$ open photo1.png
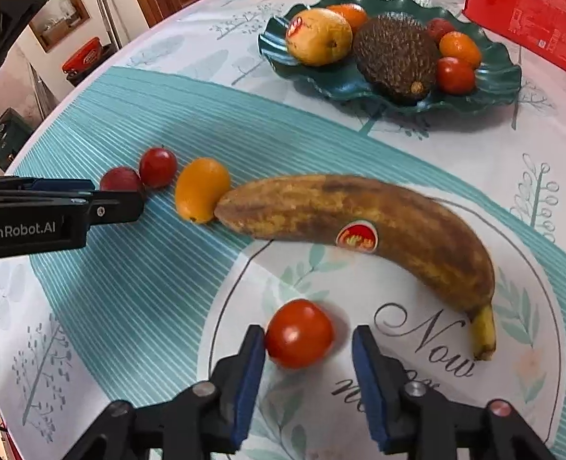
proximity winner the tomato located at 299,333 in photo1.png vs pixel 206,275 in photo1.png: tomato located at 299,333 in photo1.png
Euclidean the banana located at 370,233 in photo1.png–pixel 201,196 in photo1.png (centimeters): 8.7
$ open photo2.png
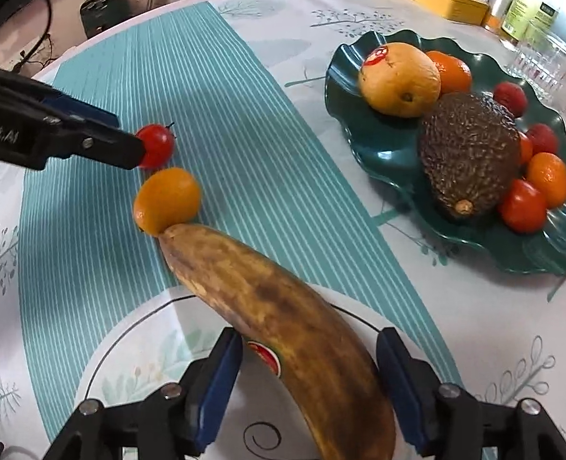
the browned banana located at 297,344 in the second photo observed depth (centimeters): 9.4
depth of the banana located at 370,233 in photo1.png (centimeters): 12.2
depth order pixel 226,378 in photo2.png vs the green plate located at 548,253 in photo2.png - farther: green plate located at 548,253 in photo2.png
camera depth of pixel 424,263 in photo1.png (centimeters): 11.4
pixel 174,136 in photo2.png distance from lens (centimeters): 18.4
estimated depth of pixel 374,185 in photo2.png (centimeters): 16.3
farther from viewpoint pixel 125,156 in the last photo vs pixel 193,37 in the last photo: pixel 193,37 in the last photo
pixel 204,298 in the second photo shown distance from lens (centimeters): 11.3
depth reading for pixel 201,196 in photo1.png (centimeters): 15.0
